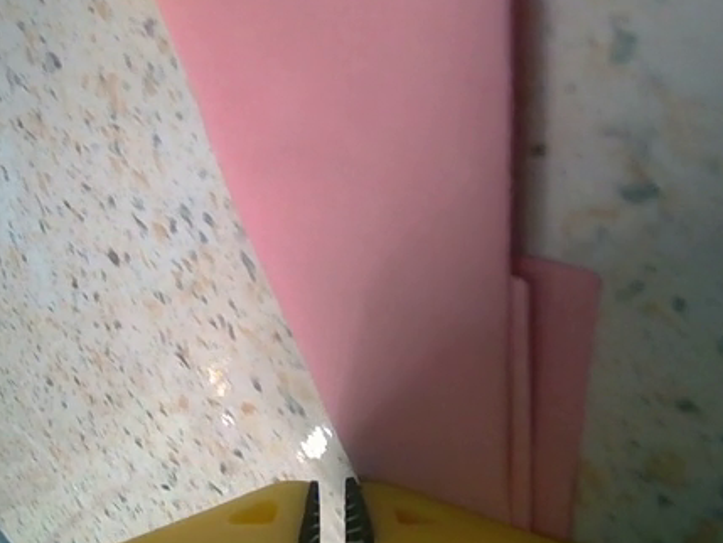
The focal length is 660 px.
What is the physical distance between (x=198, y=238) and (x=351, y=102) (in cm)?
4.2

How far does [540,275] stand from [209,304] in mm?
60

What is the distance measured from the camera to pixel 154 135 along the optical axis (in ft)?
0.332

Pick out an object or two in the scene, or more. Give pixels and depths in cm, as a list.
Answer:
- narrow strip (558, 363): 6.6 cm

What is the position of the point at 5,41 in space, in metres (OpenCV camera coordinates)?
(-0.070, -0.045, 0.125)

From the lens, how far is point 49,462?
0.202 m

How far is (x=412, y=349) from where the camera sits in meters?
0.077

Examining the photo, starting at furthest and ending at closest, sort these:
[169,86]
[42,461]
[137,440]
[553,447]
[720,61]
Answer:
[42,461], [137,440], [169,86], [553,447], [720,61]

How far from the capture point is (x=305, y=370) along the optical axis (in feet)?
0.312

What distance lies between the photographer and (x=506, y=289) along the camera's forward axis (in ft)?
0.216

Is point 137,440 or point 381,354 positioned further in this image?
point 137,440

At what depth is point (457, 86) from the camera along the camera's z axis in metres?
0.062

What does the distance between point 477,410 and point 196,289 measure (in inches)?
2.14

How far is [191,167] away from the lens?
0.318 feet

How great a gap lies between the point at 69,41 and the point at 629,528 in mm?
108

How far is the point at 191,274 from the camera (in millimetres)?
107

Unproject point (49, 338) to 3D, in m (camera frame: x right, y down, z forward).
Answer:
(-0.079, 0.017, 0.163)

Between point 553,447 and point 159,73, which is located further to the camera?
point 159,73
